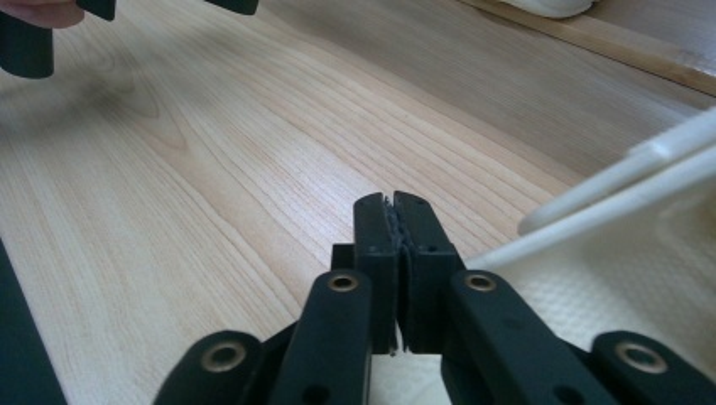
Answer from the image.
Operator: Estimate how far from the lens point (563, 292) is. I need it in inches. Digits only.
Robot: 5.6
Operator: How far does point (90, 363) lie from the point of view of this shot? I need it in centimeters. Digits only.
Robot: 15.0
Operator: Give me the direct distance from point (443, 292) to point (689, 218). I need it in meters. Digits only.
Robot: 0.155
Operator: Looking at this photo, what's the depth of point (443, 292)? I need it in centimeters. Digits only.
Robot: 7.7
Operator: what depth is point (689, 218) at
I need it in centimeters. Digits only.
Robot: 16.2
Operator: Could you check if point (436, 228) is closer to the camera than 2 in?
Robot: no
